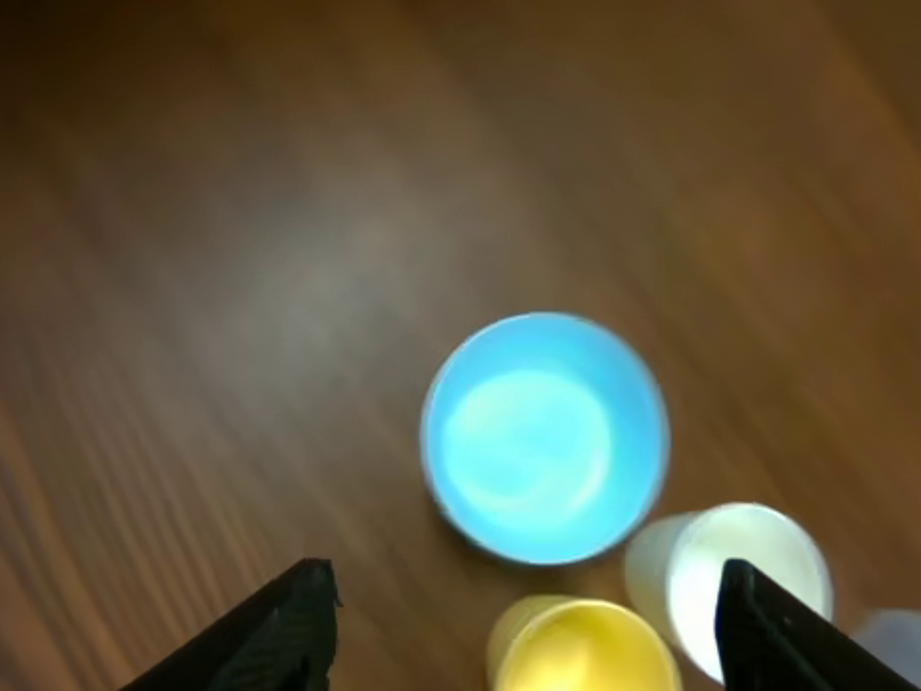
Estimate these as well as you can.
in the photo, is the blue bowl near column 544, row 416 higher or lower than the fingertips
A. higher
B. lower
A
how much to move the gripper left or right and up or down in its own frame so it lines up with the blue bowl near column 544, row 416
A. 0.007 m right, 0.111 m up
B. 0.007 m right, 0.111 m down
B
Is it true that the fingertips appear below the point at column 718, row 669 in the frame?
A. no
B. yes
A
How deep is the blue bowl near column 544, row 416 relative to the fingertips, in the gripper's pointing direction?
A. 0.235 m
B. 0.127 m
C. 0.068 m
A
